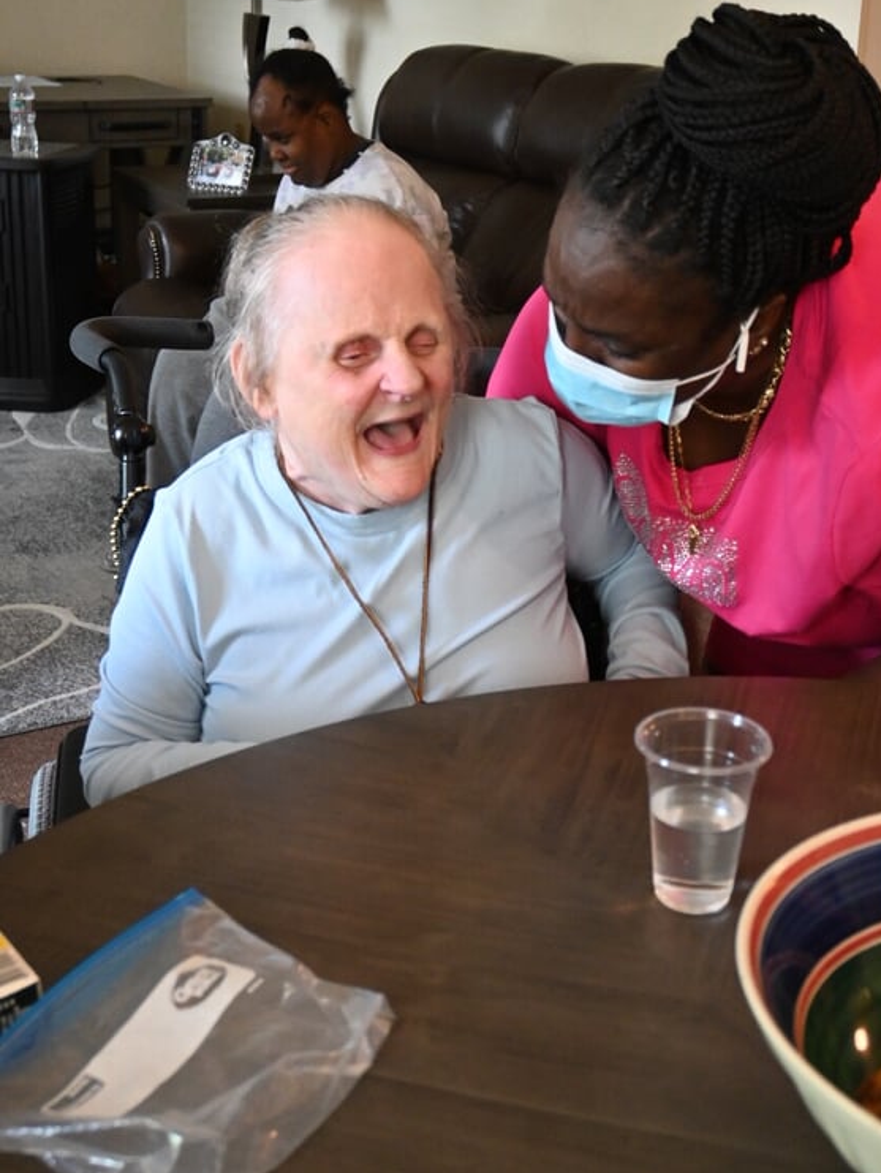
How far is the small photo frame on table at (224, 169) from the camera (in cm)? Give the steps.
Endpoints: (188, 164), (254, 164)
True size ≈ 21.3 cm
Size in pixels = 254 − 188 = 66 px
Focal length ≈ 1490 px
Distance = focal length × true size / size in pixels = 1490 × 21.3 / 66 = 480.9 cm
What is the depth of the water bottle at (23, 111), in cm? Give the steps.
Endpoints: (20, 75), (24, 157)
True size ≈ 26.1 cm
Size in pixels = √((24 − 20)² + (157 − 75)²) = 82 px
Distance = focal length × true size / size in pixels = 1490 × 26.1 / 82 = 474.3 cm
